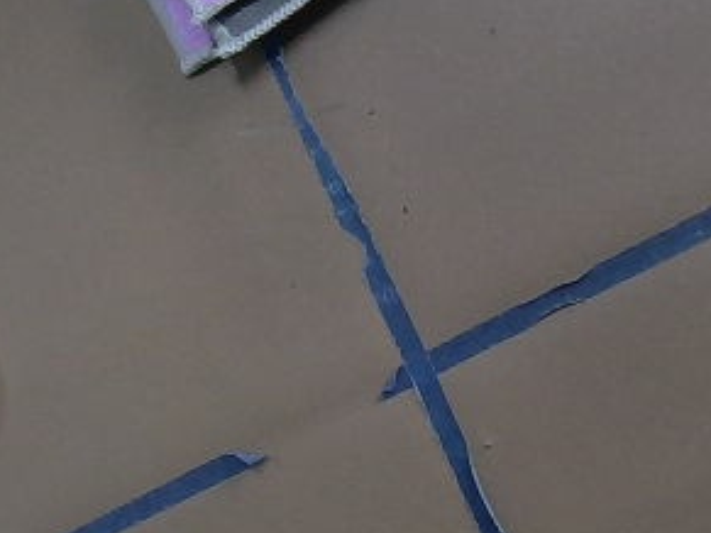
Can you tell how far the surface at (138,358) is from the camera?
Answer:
18.6in
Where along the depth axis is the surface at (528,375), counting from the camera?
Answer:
16.2in
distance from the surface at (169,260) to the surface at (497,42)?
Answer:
6.3in
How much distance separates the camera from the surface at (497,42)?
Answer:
16.7in
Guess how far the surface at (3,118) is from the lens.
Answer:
19.9in
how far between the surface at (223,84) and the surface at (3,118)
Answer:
4.2in
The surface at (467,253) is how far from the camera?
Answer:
16.7in
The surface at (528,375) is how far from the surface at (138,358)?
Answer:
6.5in
